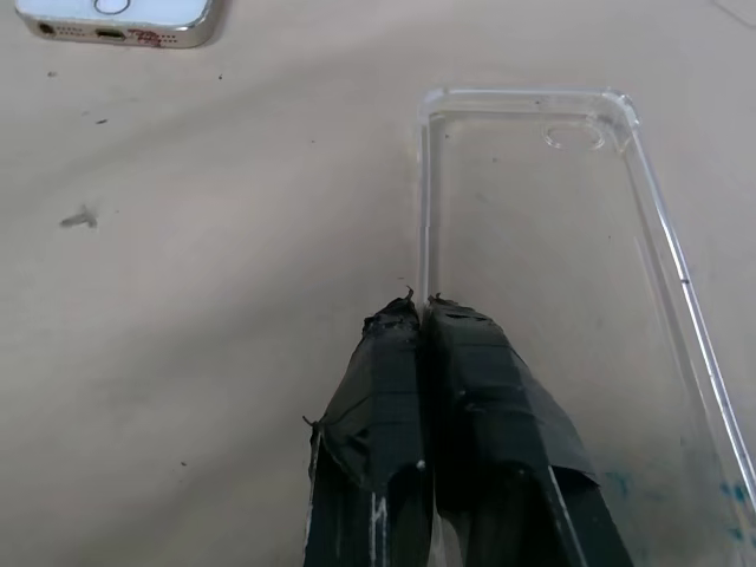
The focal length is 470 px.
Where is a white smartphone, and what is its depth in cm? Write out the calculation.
Pixel: (126, 23)
Edge pixels: (26, 24), (214, 24)
Size in pixels = 214 - 26 = 188 px
Real size ≈ 5.4 cm
Distance = focal length × real size / size in pixels = 470 × 5.4 / 188 = 13.5 cm
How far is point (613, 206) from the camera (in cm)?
11.6
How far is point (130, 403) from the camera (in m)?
0.094
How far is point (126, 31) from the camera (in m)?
0.135
